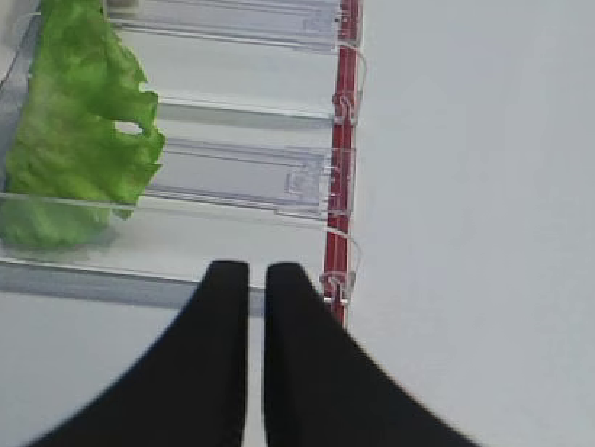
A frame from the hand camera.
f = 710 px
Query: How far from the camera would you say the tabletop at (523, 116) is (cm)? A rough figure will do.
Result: 39
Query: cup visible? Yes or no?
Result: No
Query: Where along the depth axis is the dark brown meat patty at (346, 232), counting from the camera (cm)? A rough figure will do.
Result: Not visible
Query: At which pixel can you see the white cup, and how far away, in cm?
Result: Not in this picture
